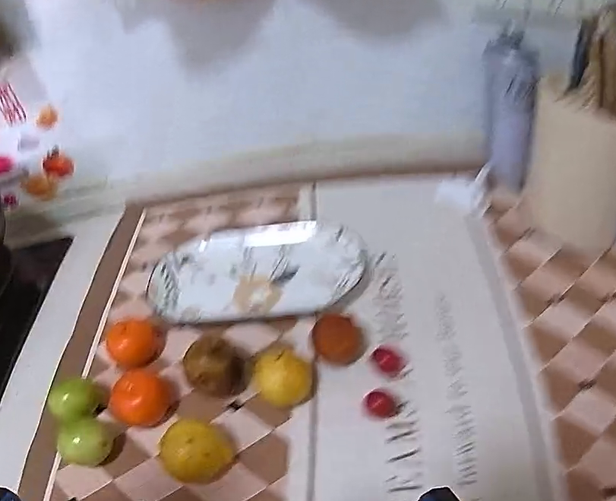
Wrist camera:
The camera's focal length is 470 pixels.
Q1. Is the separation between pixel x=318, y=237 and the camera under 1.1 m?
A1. yes

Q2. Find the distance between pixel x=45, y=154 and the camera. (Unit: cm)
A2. 73 cm

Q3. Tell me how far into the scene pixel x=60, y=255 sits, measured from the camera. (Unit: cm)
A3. 73 cm

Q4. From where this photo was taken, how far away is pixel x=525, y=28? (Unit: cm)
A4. 60 cm

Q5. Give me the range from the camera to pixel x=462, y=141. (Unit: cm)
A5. 74 cm

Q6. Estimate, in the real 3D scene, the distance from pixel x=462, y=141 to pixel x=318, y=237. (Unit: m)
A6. 0.32 m

